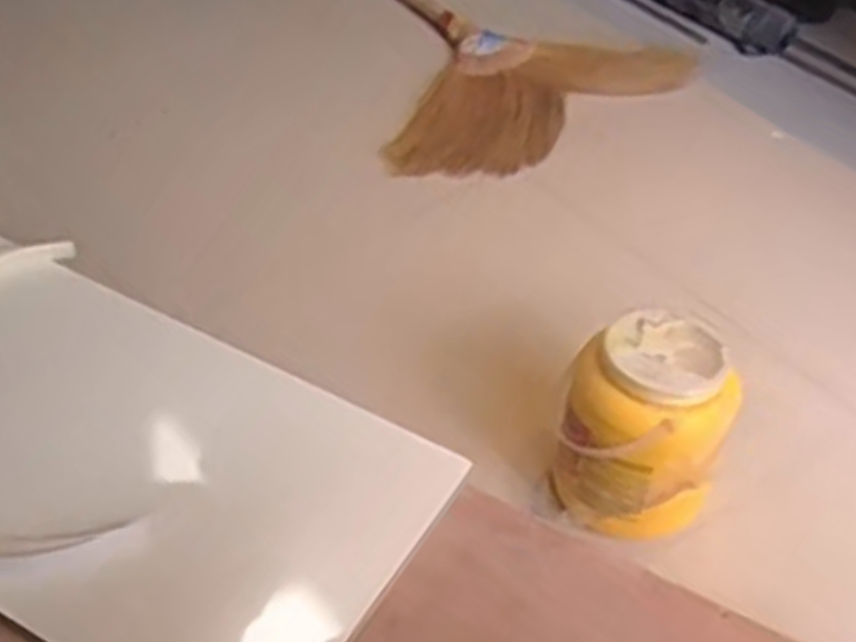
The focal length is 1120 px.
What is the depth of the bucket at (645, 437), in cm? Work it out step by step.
Opposite edges: (645, 308), (645, 540)
Physical size ≈ 23.2 cm
Size in the image = 540 − 308 = 232 px
Distance = focal length × physical size / size in the image = 1120 × 23.2 / 232 = 112.0 cm
